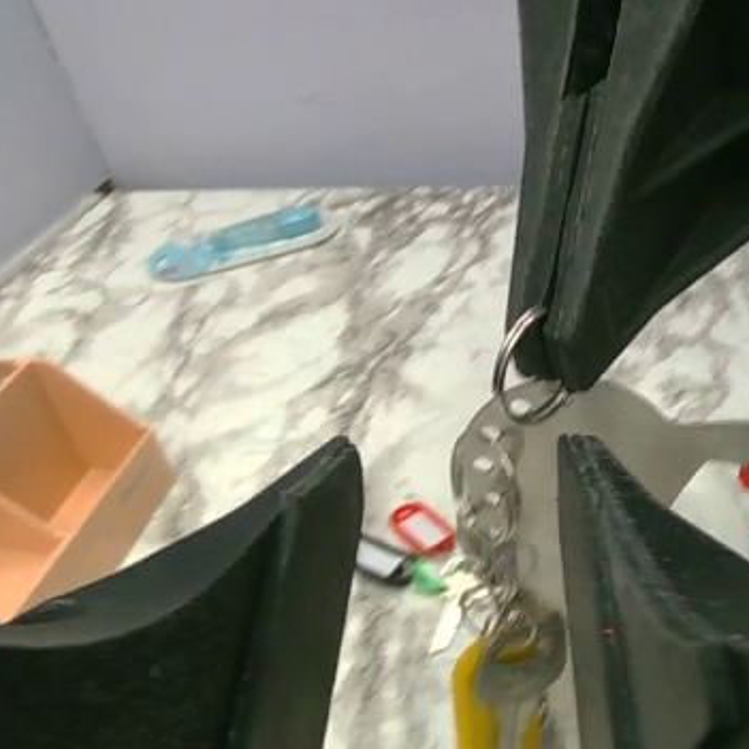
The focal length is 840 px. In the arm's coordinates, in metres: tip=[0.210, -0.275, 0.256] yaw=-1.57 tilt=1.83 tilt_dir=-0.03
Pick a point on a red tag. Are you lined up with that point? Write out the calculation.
Red tag: pixel (417, 521)
Where the gripper would land if it went straight down: (474, 535)
Error right in the picture: about -0.065 m
Error up in the picture: about 0.208 m
Picture right, in the arm's axes = (cos(yaw), sin(yaw)) = (cos(-1.57), sin(-1.57)) = (0.001, -1.000)
Picture up, in the arm's axes = (-sin(yaw), cos(yaw)) = (1.000, 0.001)
Move = error right * picture right + error up * picture up = -0.065 * (0.001, -1.000) + 0.208 * (1.000, 0.001) = (0.208, 0.065) m
Goal = tip + move = (0.210, -0.275) + (0.208, 0.065) = (0.418, -0.210) m
Length of the move = sqrt(0.208^2 + 0.065^2) = 0.218 m
Lined up (within 0.02 m)? 0.218 >= 0.02, so no
